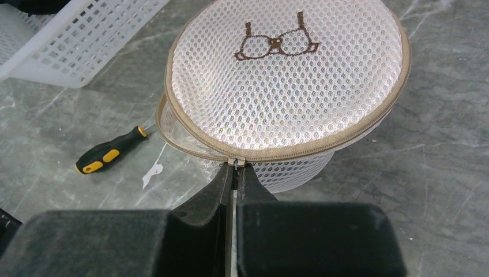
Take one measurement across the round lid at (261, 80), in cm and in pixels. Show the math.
Physical size ≈ 14.7 cm
Edges: (166, 80), (405, 80)
Size in the image = 405 − 166 = 239 px
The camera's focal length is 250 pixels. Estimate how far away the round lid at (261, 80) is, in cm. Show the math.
Distance = focal length × physical size / size in the image = 250 × 14.7 / 239 = 15.4 cm
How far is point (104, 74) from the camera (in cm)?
33.6
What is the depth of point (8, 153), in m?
0.330
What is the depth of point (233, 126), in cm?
14.6
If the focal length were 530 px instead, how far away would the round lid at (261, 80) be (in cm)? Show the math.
Distance = focal length × physical size / size in the image = 530 × 14.7 / 239 = 32.6 cm
